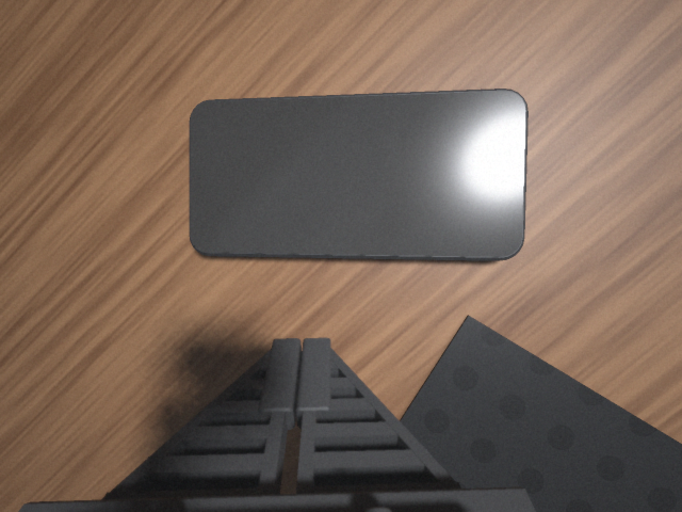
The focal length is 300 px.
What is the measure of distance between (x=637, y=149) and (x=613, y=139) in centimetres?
1.2

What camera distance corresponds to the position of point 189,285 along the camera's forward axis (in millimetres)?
161

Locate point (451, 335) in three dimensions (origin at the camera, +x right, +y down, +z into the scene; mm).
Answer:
(54, 39, 148)

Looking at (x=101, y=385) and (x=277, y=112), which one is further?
(x=101, y=385)

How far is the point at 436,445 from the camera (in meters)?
0.148

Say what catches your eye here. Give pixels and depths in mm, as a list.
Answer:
- phone [360,176]: 142 mm

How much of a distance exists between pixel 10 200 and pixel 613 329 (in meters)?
0.321

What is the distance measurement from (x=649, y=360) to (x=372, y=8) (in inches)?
8.30

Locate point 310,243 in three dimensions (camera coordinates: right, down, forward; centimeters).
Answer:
(-1.5, -0.6, 14.5)

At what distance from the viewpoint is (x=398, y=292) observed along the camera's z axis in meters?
0.150

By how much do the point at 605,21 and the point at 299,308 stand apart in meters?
0.195

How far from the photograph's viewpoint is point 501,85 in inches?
5.62

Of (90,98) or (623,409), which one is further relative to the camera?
(90,98)

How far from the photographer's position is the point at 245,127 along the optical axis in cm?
14.7

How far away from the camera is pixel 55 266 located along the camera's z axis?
0.169 metres

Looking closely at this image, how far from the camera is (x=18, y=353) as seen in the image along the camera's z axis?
0.173 m

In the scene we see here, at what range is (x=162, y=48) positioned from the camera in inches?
6.28
